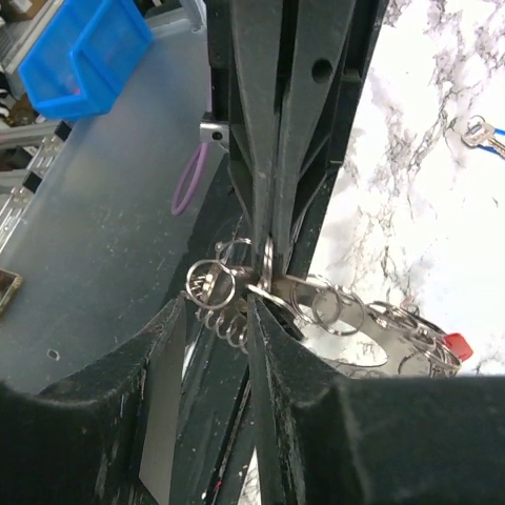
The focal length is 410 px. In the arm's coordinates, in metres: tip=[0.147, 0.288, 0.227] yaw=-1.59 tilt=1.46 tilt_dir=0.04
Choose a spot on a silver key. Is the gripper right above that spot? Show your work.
Silver key: pixel (479, 134)
Where the gripper would land: (351, 420)
Gap right in the picture ≈ 0.156 m
Gap up in the picture ≈ 0.230 m
Picture right, in the arm's axes = (cos(yaw), sin(yaw)) = (cos(-1.59), sin(-1.59)) = (-0.019, -1.000)
Picture up, in the arm's axes = (-sin(yaw), cos(yaw)) = (1.000, -0.019)
Move = gap right × picture right + gap up × picture up = 0.156 × (-0.019, -1.000) + 0.230 × (1.000, -0.019) = (0.227, -0.160) m
New position = tip + move = (0.147, 0.288) + (0.227, -0.160) = (0.374, 0.128) m
Distance to move = √(0.227² + (-0.160)²) = 0.278 m
Lined up (within 0.02 m)? 0.278 ≥ 0.02, so no
